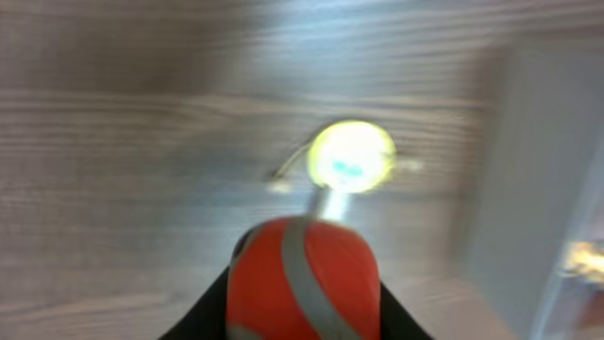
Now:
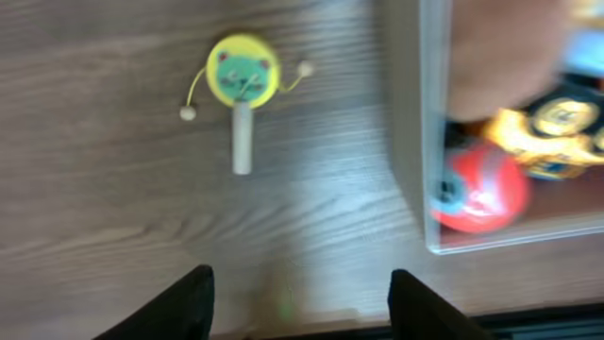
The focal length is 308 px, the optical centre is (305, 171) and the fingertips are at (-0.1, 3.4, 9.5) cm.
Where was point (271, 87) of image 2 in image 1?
[377, 176]
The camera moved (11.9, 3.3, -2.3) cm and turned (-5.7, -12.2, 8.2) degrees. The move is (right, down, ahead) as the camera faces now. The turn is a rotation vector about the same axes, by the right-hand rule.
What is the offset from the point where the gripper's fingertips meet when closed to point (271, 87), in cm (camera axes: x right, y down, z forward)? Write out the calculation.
Same point in image 1: (377, 176)
Lens distortion: small
With the camera's turn undone = (377, 176) rotated by (5.7, 12.2, -8.2) degrees = (449, 128)
Parallax in x = 449 - 271 = 178 px
Pixels from centre = 449 - 305 = 144 px
Depth = (focal length * move right - pixels from centre * move ahead) / parallax = (308 * 11.9 - 144 * (-2.3)) / 178 = (3665.2 - (-331.2)) / 178 = 3996.4 / 178 = 22.5 cm
Right of the camera = (x - centre x) * depth / focal length = (271 - 305) * 22.5 / 308 = -2.5 cm
Down from the camera = (y - centre y) * depth / focal length = (87 - 171) * 22.5 / 308 = -6.1 cm
From the fingertips = (right, down, depth) - fingertips = (-2.5, -6.1, 22.5) - (-0.1, 3.4, 9.5) = (-2.4, -9.5, 13.0) cm
Between the fingers? no
